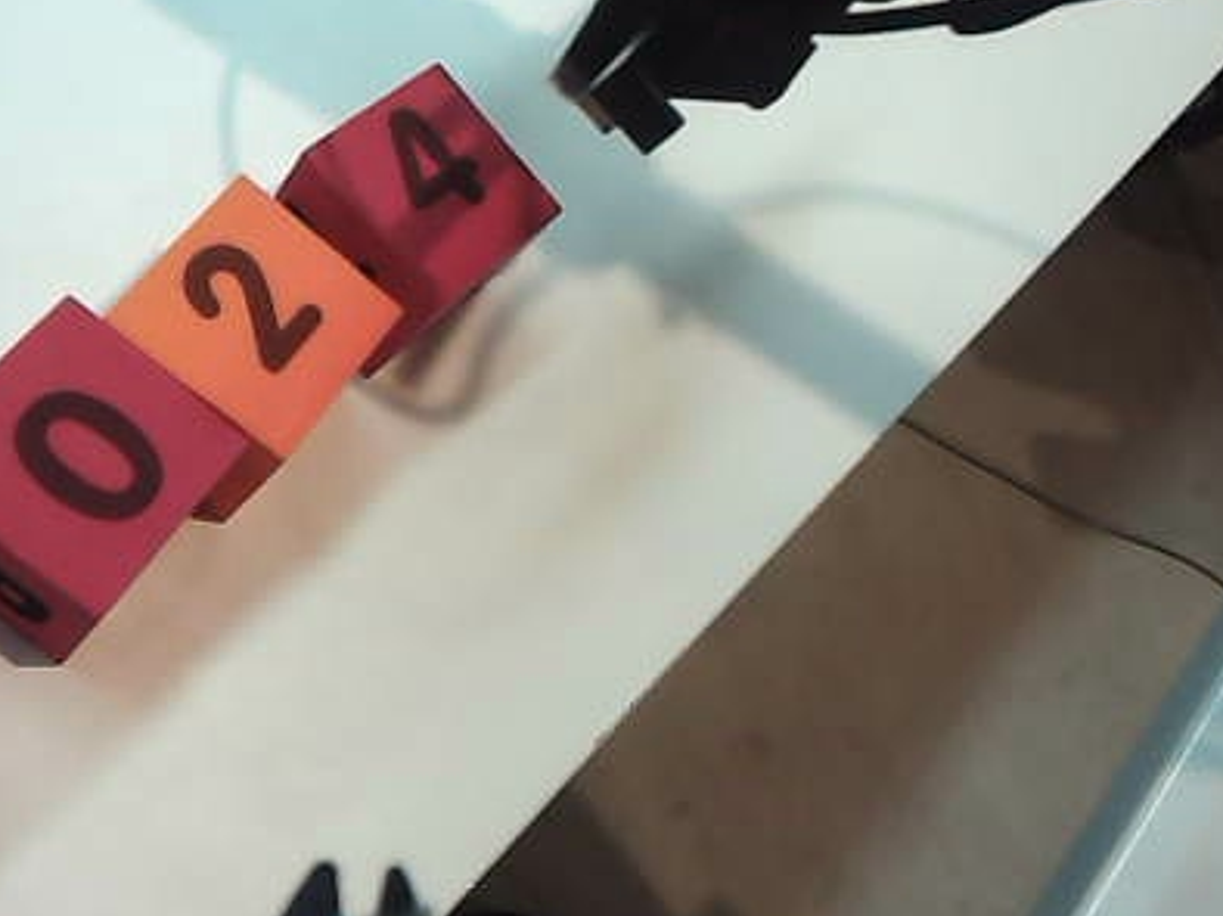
[request] Checking: how far is the pink-red block near x=414, y=184 from my camera right now?
[reply] ~34 cm
[request] How wide must the gripper open to fit around the orange block near x=249, y=308?
[reply] ~5 cm
[request] In three-dimensional space, how far apart are the orange block near x=249, y=308 and the pink-red block near x=414, y=184?
[reply] ~5 cm
[request] Checking: how far is the orange block near x=249, y=308 from my camera right now?
[reply] ~31 cm
